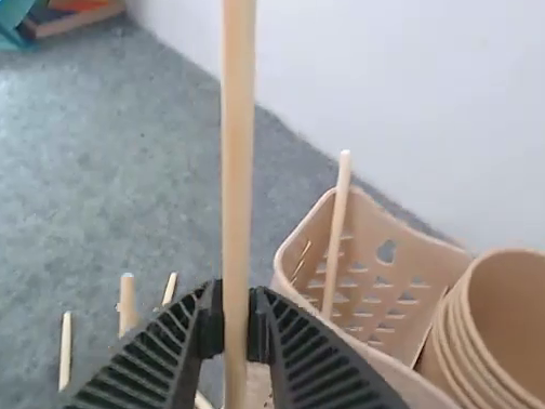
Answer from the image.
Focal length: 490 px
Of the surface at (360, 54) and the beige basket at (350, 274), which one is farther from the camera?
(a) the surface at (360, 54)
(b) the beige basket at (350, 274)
(a) the surface at (360, 54)
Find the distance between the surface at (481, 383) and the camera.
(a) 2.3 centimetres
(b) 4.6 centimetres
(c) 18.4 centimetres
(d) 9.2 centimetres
(c) 18.4 centimetres
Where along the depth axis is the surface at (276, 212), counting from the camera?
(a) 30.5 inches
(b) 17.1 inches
(b) 17.1 inches
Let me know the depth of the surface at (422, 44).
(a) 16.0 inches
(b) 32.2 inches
(a) 16.0 inches
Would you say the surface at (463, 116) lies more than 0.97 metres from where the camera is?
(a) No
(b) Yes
(a) No
